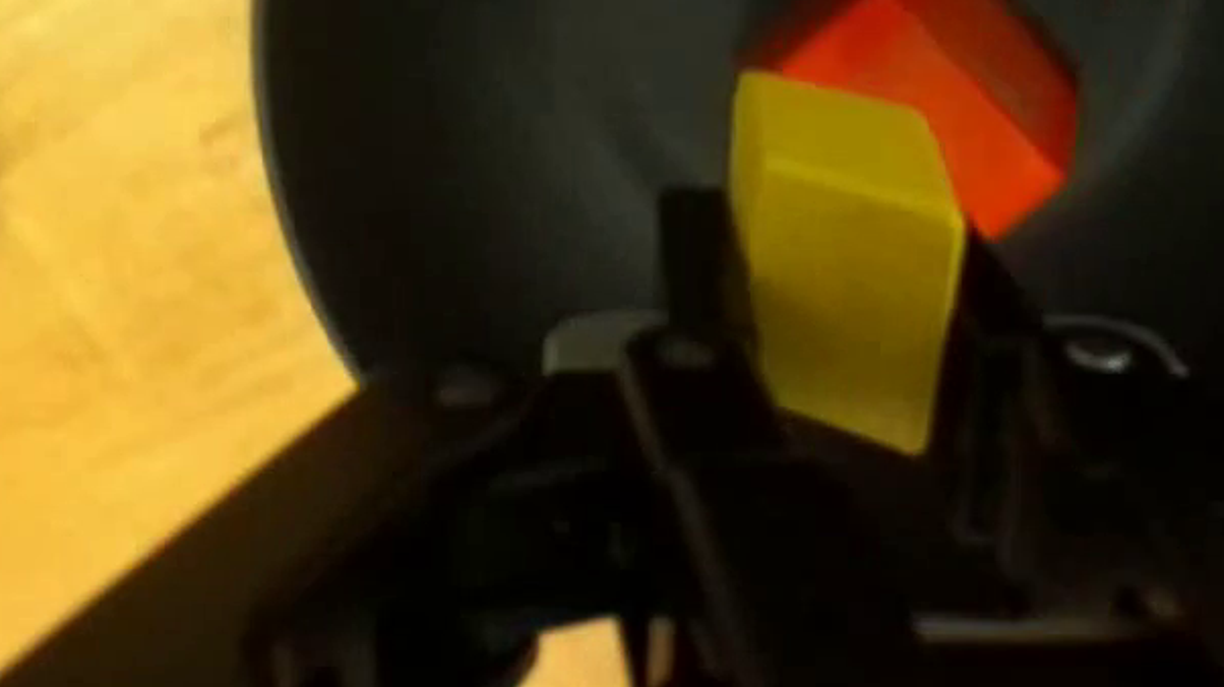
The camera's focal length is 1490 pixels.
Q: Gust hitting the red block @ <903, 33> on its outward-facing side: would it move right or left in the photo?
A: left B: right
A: A: left
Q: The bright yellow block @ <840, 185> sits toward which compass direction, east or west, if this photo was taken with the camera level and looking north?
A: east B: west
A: A: east
